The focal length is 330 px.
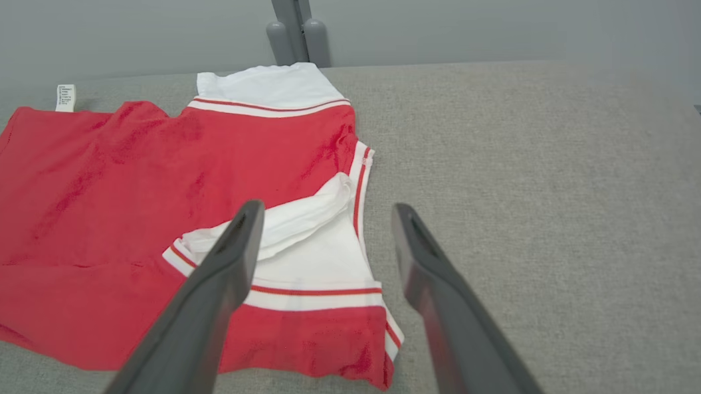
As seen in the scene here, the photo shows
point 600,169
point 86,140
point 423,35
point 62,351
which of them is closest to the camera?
point 62,351

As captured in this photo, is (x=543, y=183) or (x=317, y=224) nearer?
(x=317, y=224)

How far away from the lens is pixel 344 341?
19.2cm

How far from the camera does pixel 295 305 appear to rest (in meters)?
0.211

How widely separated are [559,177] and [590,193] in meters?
0.024

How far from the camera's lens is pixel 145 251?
242 mm

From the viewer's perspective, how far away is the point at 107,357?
0.679 ft

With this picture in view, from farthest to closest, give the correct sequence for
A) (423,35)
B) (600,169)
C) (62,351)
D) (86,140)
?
(423,35) > (86,140) > (600,169) > (62,351)

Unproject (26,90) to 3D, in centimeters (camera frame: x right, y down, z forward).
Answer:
(-44.1, -14.5, 39.7)

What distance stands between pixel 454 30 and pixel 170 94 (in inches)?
18.31

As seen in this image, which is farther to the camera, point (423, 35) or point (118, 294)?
point (423, 35)

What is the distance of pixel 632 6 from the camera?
0.492m

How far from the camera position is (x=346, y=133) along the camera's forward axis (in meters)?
0.279

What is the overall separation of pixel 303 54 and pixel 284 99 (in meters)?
0.350

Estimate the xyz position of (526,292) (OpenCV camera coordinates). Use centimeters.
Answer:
(11.5, 6.2, 21.9)

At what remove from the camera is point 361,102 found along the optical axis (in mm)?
313

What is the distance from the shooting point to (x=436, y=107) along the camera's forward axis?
300mm

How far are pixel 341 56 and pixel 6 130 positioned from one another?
51.7 cm

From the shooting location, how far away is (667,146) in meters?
0.268

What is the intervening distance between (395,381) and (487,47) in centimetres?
58.1

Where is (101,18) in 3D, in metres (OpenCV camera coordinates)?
(-0.471, -0.340, 0.567)

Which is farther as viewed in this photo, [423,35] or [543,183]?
[423,35]

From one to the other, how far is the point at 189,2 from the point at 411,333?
0.626m
